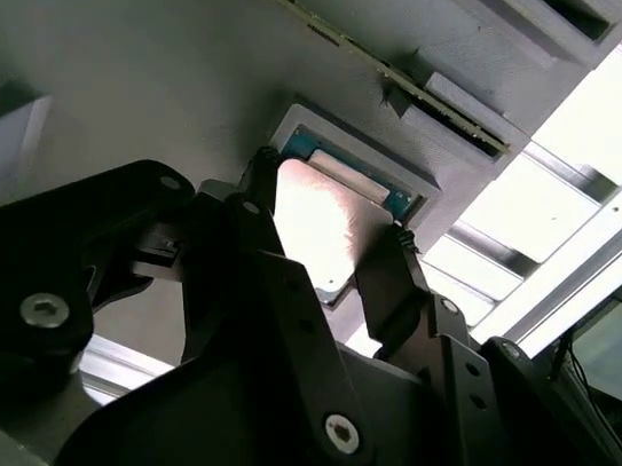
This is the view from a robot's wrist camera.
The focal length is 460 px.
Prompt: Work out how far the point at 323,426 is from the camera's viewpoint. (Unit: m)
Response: 0.062 m

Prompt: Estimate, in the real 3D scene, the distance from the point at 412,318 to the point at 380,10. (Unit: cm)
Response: 8.8 cm

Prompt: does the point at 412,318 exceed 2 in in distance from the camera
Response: yes

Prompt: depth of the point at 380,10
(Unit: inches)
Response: 5.2 in

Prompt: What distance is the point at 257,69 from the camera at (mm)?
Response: 140 mm

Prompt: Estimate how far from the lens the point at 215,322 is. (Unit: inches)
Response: 3.7 in

